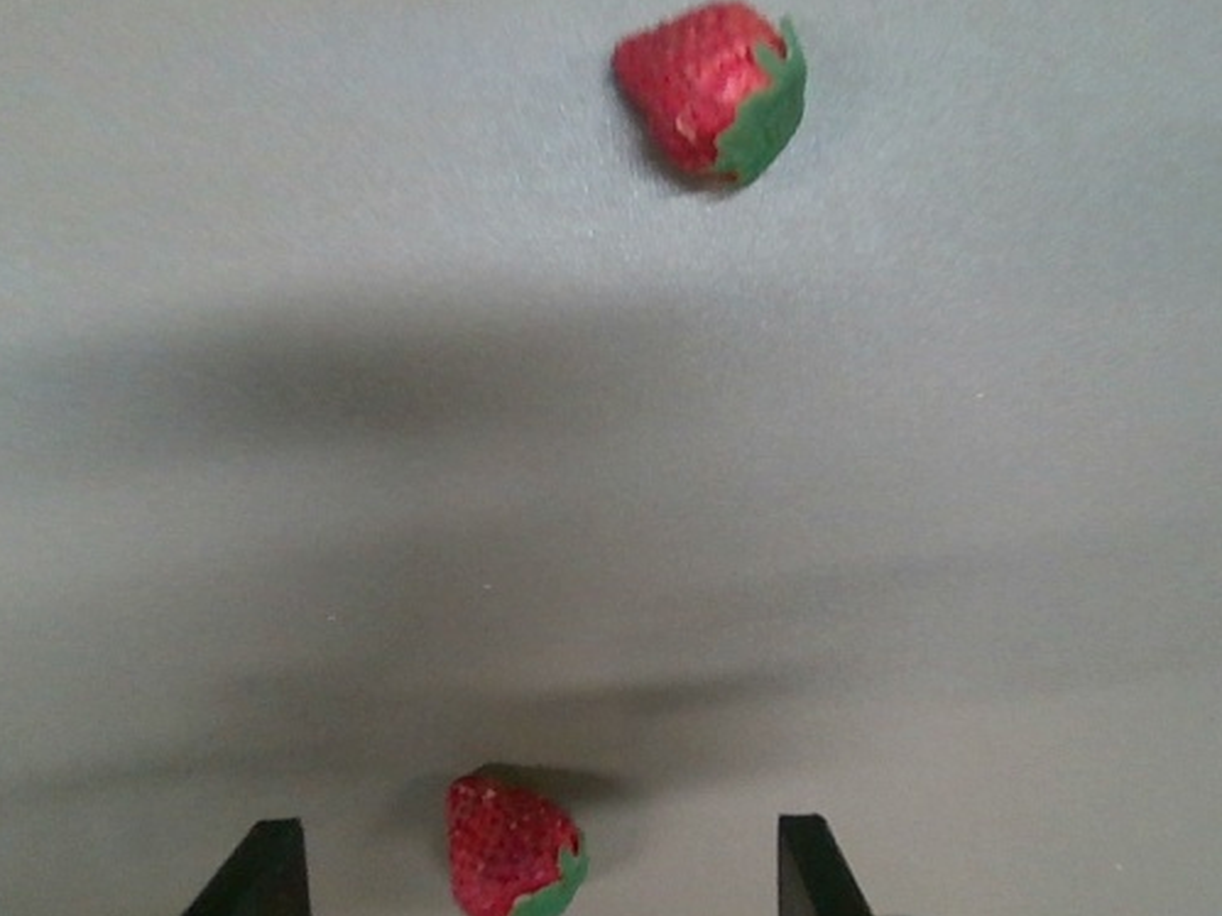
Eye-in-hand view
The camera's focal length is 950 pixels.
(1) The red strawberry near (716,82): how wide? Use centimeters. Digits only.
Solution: 3.0
